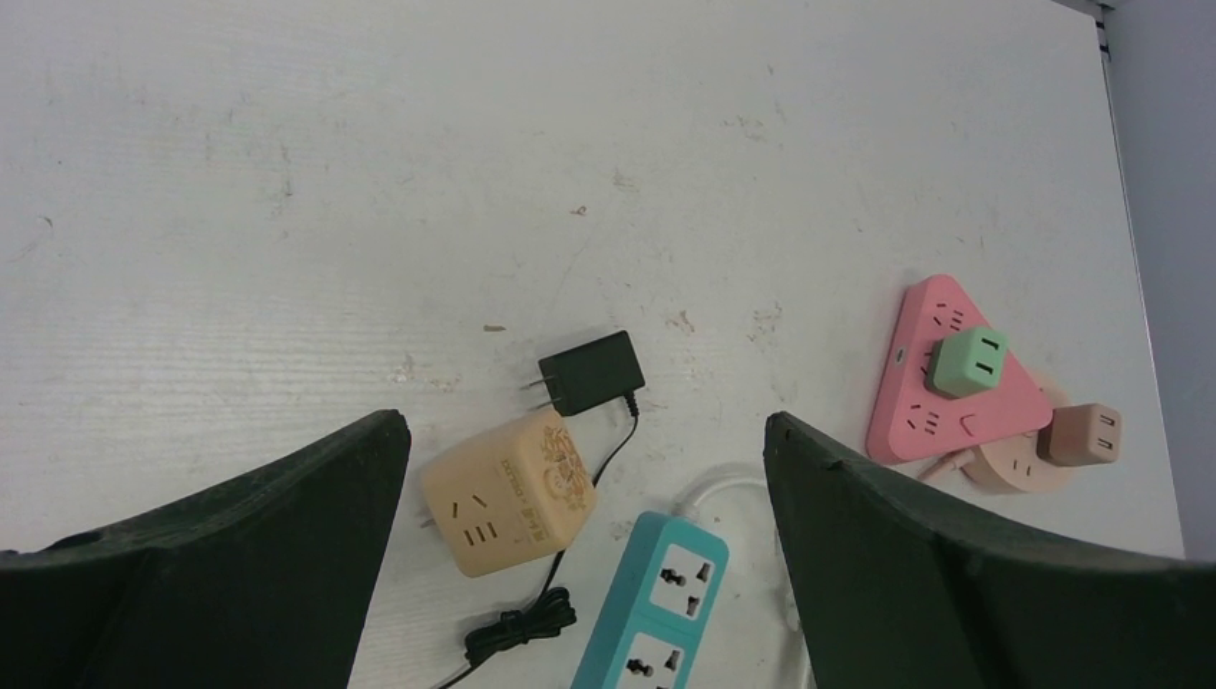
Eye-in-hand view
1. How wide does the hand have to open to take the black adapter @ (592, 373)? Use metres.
Looks like 0.034 m.
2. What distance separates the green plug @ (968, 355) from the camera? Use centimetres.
Around 40.3 cm.
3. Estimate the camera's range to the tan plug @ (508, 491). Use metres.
The tan plug @ (508, 491) sits about 0.269 m away.
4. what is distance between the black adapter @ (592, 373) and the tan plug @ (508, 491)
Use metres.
I get 0.095 m.
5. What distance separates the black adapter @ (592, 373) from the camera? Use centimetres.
It's roughly 34.3 cm from the lens.
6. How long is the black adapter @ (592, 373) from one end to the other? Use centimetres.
Somewhere around 5.5 cm.
